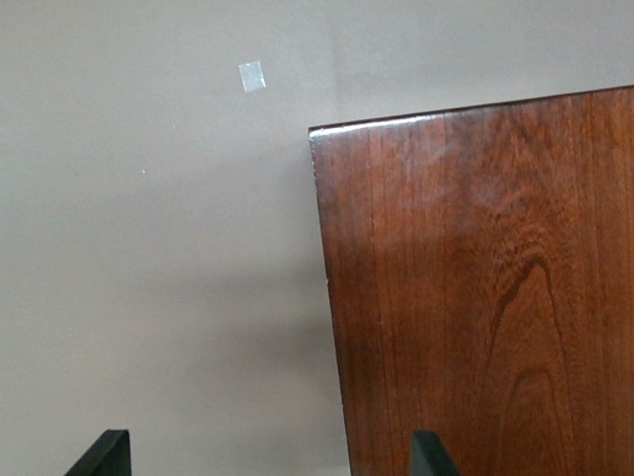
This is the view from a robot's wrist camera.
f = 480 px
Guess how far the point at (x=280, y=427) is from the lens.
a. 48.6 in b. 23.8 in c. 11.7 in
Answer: b.
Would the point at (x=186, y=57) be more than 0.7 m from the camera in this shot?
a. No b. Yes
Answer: a.
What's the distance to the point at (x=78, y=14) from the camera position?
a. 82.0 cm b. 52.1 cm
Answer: b.
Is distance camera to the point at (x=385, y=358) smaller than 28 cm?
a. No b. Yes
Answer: a.
